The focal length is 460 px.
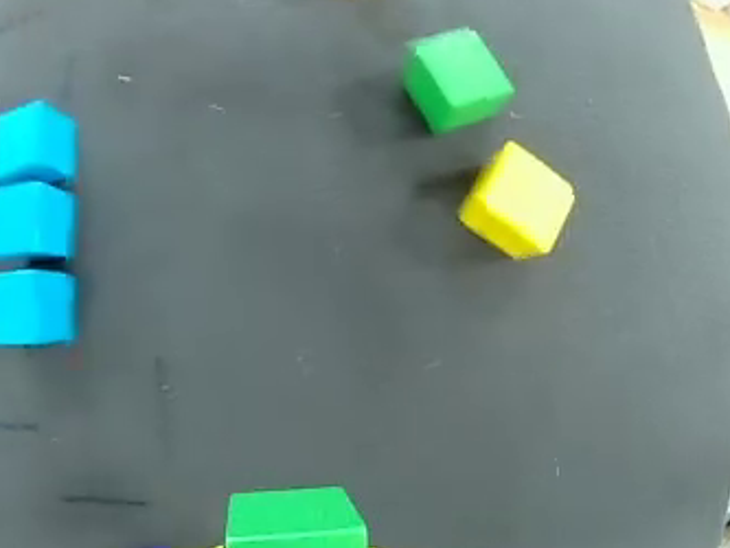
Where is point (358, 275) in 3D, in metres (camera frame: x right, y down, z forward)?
(-0.003, 0.000, 0.188)

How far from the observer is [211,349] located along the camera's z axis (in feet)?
0.59

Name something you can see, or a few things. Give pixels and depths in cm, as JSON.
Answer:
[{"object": "green cube", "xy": [297, 540], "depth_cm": 8.0}]

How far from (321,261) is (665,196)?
184 millimetres

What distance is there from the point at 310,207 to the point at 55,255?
110 millimetres

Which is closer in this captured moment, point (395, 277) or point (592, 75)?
point (395, 277)

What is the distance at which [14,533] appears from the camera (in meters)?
0.16

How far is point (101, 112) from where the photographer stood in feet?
0.60

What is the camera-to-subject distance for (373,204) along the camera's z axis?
7.52 inches

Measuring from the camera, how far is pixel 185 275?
0.18 meters

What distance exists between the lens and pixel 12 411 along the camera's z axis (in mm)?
167

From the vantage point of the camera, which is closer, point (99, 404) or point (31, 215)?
point (31, 215)

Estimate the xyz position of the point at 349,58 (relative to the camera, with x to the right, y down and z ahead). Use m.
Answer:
(-0.004, -0.100, 0.197)

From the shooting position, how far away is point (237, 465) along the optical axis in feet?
0.58

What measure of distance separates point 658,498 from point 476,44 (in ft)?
0.78

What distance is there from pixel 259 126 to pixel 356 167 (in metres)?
0.04

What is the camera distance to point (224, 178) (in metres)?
0.19

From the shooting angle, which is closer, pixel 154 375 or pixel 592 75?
pixel 154 375
